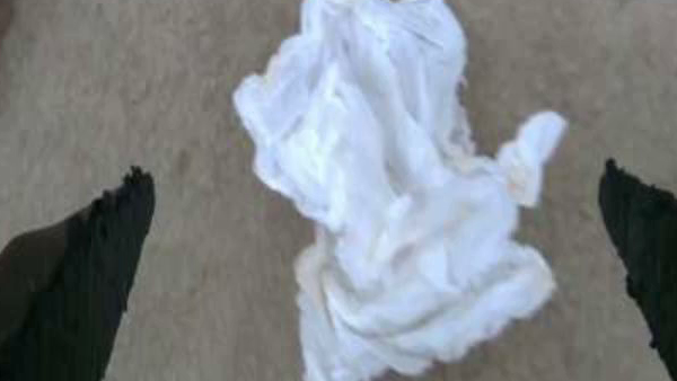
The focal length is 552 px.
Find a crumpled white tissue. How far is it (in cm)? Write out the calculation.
Position in the image: (399, 183)
Endpoints: (284, 197), (566, 126)
Span in the image = √((566 - 284)² + (197 - 126)²) = 291 px
Real span ≈ 9.5 cm
Distance = focal length · real span / span in the image = 552 · 9.5 / 291 = 18.0 cm
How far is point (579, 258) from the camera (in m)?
0.188
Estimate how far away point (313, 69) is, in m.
0.180
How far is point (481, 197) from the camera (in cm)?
17.0
